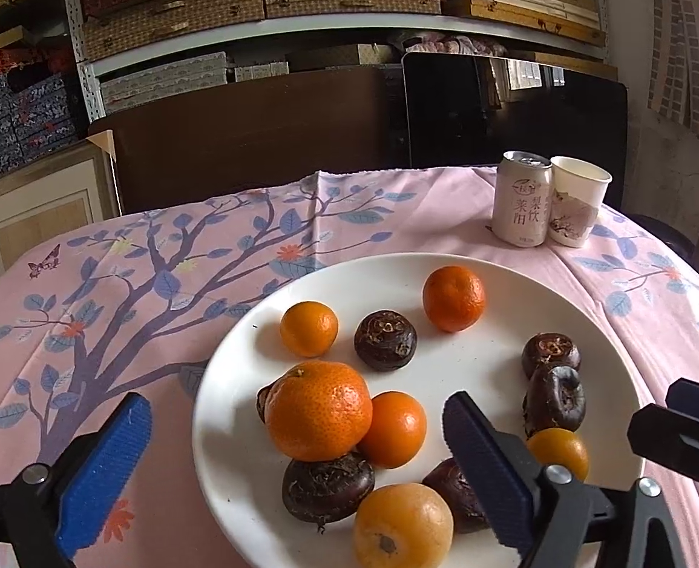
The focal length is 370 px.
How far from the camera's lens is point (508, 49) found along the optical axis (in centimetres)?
108.7

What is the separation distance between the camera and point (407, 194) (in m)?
0.474

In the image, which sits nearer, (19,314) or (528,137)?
(19,314)

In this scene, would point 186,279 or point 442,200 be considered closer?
point 186,279

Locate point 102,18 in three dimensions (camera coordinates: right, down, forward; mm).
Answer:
(-654, -770, 673)

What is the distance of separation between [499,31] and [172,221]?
118.3cm

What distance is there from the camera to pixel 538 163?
1.108 ft

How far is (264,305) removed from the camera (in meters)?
0.247

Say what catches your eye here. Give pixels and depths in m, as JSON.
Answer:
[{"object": "pale drink can", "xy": [522, 198], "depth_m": 0.338}, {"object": "paper cup", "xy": [576, 200], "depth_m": 0.329}, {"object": "big orange", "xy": [319, 410], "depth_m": 0.139}, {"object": "white plate", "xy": [499, 341], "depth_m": 0.249}]

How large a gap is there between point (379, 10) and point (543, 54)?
578mm

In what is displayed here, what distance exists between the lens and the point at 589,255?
1.130 ft

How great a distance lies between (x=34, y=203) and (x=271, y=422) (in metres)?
1.187

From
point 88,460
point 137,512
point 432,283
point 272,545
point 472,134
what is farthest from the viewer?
point 472,134

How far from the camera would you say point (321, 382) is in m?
0.146

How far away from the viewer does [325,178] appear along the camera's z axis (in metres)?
0.526

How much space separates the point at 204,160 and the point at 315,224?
747mm

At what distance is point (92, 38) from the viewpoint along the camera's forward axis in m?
0.700

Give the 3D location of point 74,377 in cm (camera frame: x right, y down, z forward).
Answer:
(-21.3, 7.4, 22.7)
